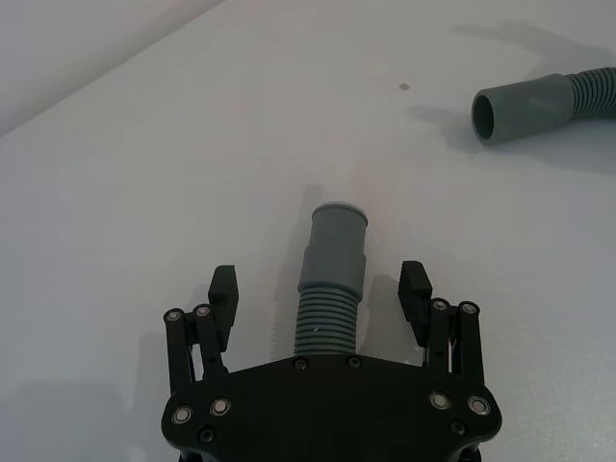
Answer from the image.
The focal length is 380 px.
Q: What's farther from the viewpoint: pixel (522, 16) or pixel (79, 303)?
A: Pixel (522, 16).
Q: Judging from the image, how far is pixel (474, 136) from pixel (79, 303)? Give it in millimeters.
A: Around 218 mm.
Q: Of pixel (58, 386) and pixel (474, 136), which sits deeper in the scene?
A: Pixel (474, 136).
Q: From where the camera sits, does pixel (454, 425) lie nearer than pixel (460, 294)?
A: Yes.
